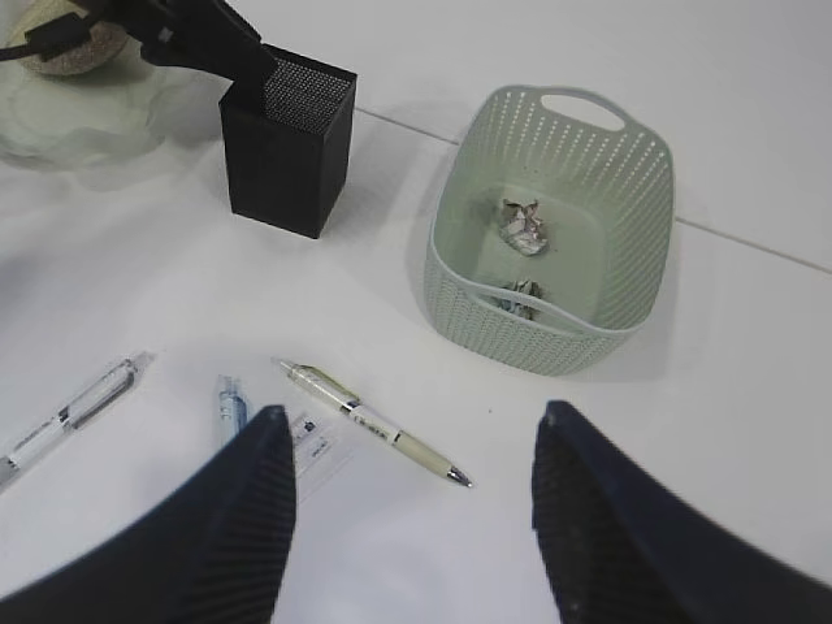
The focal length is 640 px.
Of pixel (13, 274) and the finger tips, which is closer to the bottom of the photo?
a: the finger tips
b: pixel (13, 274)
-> a
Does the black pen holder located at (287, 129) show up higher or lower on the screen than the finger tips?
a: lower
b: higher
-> b
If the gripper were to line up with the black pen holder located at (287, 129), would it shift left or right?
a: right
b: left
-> b
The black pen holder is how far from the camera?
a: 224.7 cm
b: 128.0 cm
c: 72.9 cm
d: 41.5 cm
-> d
